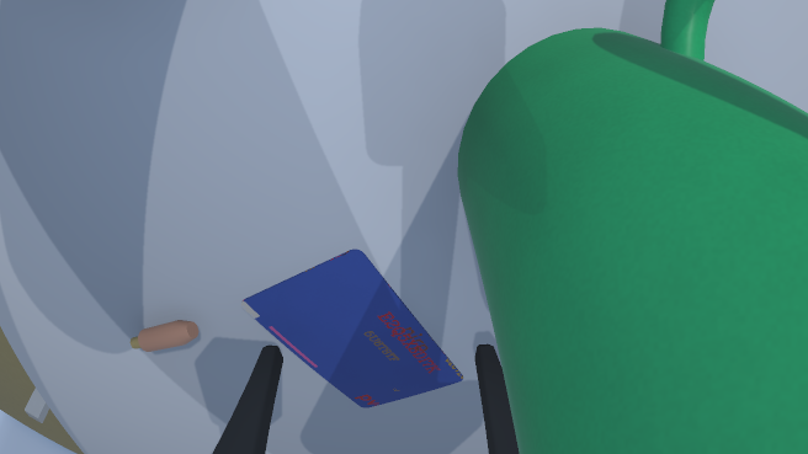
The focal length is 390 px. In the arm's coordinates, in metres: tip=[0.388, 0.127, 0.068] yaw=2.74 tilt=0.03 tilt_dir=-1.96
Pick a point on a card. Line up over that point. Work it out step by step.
Card: at (354, 331)
Spot straight below the gripper: (377, 338)
Offset right in the picture ≈ -0.008 m
Offset up in the picture ≈ 0.004 m
Picture right, in the arm's axes = (cos(yaw), sin(yaw)) = (cos(2.74), sin(2.74)) = (-0.920, 0.391)
Picture up, in the arm's axes = (-sin(yaw), cos(yaw)) = (-0.391, -0.920)
Move = offset right × picture right + offset up × picture up = -0.008 × (-0.920, 0.391) + 0.004 × (-0.391, -0.920) = (0.006, -0.007) m
Target = tip + move = (0.388, 0.127) + (0.006, -0.007) = (0.394, 0.120) m
Distance to move = √(0.006² + (-0.007)²) = 0.009 m
Lined up already (within 0.02 m)? 0.009 < 0.02, so yes
